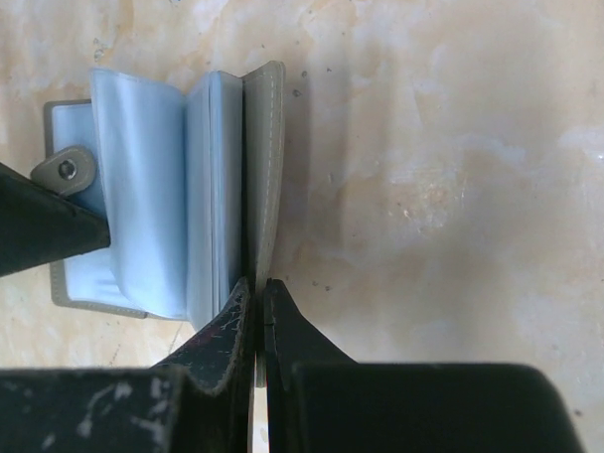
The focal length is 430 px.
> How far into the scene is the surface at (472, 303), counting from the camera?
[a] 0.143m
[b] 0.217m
a
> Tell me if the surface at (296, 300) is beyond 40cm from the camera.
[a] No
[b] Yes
a
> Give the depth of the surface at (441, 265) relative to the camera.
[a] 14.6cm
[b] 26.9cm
a
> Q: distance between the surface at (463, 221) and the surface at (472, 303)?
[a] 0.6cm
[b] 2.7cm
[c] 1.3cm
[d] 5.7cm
b
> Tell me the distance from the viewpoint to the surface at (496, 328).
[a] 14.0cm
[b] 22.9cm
a
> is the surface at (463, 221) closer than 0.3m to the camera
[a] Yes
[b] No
a
